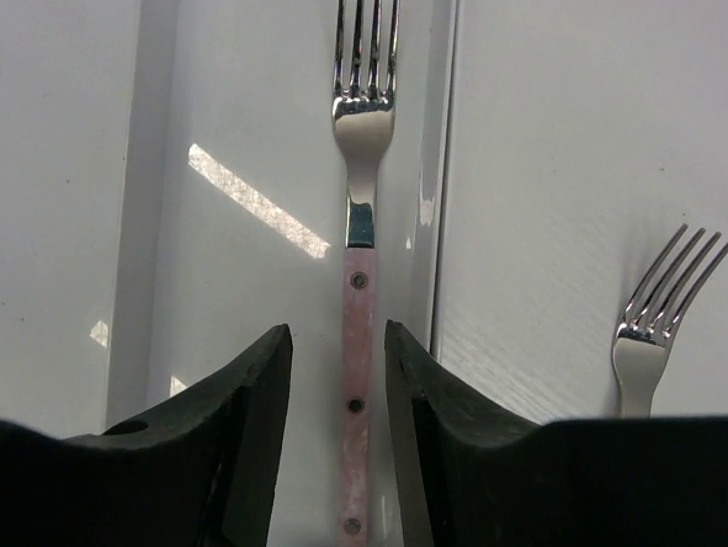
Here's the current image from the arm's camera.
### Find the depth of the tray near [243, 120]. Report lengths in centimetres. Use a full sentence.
From the lens, the tray near [243, 120] is about 18.2 centimeters away.

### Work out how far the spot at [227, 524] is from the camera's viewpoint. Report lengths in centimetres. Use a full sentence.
From the viewpoint of this photo, the spot at [227, 524] is 7.5 centimeters away.

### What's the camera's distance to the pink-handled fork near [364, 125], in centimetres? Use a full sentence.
The scene depth at the pink-handled fork near [364, 125] is 17.9 centimeters.

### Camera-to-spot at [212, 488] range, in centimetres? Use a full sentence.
Relative to the camera, the spot at [212, 488] sits at a depth of 6.7 centimeters.

